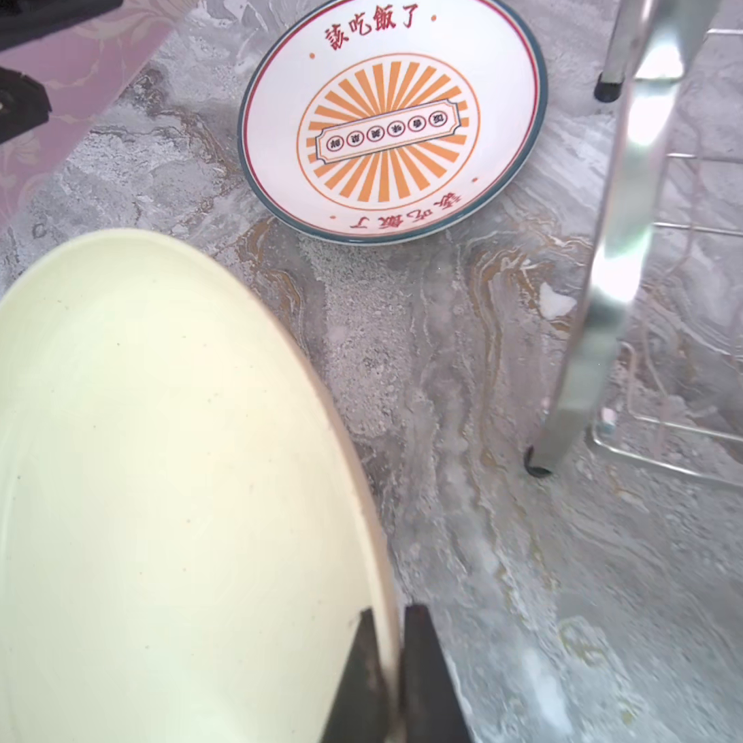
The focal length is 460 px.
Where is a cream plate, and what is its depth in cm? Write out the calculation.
Location: (394, 102)
Opposite edges: (248, 176), (537, 47)
Apparent size = √((537 - 248)² + (176 - 47)²) = 316 px
True size ≈ 19.8 cm
Distance from the camera = focal length · true size / apparent size = 460 · 19.8 / 316 = 28.8 cm
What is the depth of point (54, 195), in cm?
35.1
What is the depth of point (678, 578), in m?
0.210
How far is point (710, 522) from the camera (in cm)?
21.4
